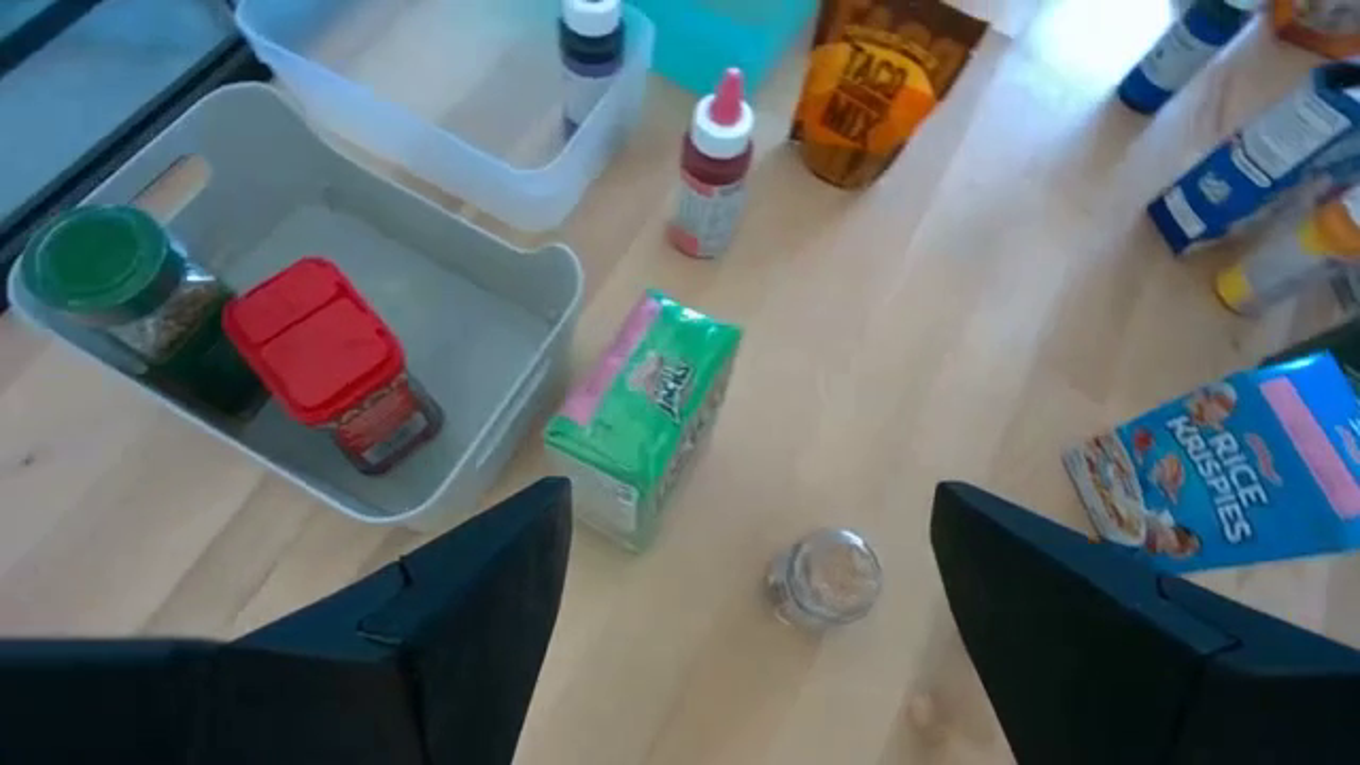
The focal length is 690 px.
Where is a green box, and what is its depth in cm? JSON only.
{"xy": [647, 415], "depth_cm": 22.8}
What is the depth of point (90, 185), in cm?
34.8
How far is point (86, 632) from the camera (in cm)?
29.6
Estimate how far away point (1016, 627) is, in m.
0.083
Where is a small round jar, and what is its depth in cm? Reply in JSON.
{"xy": [827, 574], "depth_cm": 28.4}
